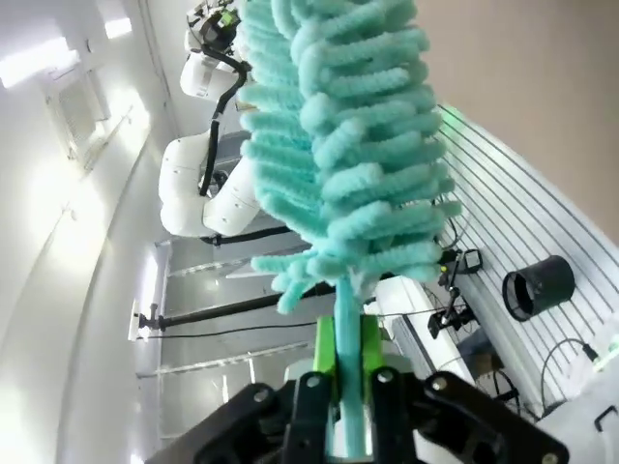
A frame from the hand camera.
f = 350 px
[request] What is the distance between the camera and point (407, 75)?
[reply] 0.10 metres
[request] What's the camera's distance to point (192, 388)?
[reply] 2.46 metres
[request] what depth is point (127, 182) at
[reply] 3.23 metres
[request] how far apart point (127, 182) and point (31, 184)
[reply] 1.54 metres
